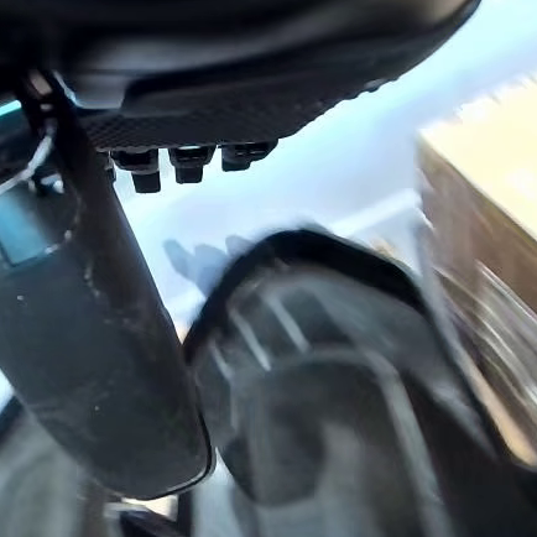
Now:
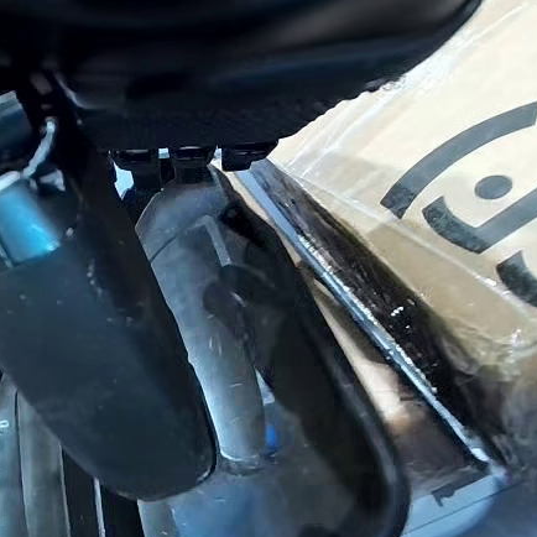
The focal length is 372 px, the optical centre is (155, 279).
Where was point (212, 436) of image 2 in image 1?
on the gripper
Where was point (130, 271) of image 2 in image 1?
on the gripper
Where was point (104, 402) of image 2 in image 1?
on the gripper
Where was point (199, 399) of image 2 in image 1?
on the gripper
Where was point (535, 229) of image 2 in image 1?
out of view
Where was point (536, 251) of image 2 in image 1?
out of view
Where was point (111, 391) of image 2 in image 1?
on the gripper
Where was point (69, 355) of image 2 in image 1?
on the gripper
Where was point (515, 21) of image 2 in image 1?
out of view
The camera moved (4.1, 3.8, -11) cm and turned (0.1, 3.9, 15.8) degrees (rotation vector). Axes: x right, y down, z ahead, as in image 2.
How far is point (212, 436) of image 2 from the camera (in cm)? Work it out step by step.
Same point in image 1: it moves with the camera, so can't triangulate
Estimated depth ~ 8.8 cm
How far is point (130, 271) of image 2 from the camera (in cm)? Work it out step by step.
Same point in image 1: it moves with the camera, so can't triangulate
Estimated depth ~ 6.7 cm
